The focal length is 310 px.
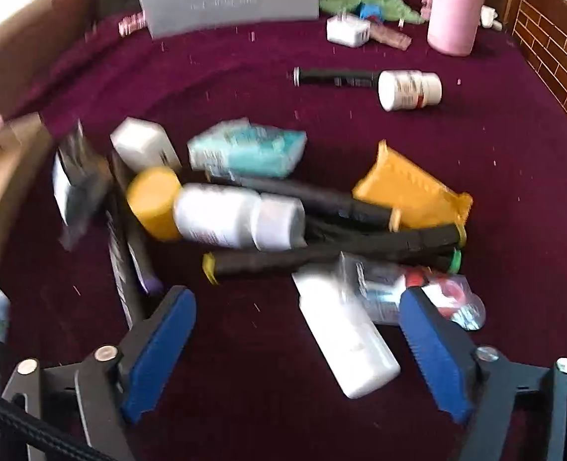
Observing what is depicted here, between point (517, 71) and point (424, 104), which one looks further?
point (517, 71)

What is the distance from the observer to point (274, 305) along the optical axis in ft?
0.585

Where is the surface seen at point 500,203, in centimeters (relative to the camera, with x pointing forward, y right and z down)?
(19.5, 16.9, -1.8)

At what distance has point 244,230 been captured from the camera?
169 mm

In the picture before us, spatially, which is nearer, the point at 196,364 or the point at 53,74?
the point at 196,364

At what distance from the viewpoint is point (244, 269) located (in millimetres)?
161

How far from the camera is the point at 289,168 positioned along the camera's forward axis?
0.645ft

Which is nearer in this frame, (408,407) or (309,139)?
(408,407)

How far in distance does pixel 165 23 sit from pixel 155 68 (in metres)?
0.120

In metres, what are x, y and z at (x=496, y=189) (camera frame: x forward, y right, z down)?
(0.201, 0.171, -0.030)

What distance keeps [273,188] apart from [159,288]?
9.6 cm

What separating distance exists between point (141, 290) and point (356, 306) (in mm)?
132

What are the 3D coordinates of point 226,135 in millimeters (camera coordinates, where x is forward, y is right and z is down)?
(216, -42, -69)

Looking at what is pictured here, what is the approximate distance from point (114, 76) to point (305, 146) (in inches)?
12.77

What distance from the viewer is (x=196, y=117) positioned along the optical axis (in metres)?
0.275

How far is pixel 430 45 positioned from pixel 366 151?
24.3 cm

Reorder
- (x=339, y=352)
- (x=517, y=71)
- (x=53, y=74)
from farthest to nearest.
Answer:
(x=53, y=74) → (x=517, y=71) → (x=339, y=352)

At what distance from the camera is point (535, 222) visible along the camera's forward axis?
0.595 feet

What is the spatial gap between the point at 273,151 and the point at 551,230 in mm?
229

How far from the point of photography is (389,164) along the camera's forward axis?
0.620 ft

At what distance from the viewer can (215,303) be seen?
182 millimetres

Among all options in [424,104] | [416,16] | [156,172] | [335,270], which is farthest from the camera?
[416,16]

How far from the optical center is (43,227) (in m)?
0.228
